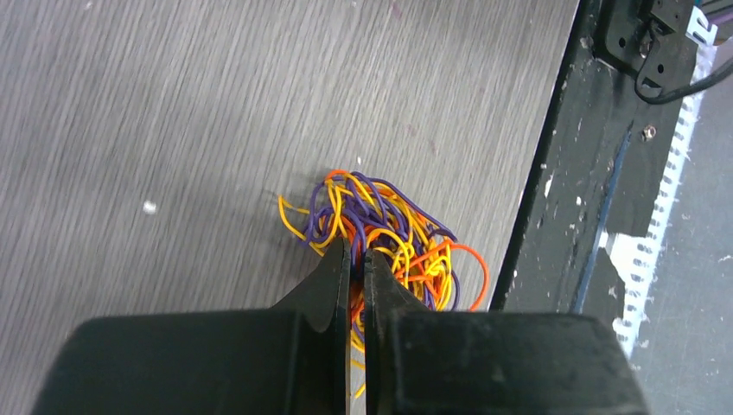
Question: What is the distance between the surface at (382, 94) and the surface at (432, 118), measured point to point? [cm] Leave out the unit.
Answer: 3.1

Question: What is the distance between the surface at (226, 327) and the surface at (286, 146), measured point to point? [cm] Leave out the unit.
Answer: 15.0

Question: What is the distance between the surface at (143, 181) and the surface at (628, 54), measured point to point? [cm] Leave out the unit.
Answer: 29.3

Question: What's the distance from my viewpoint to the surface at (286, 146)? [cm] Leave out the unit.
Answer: 17.6

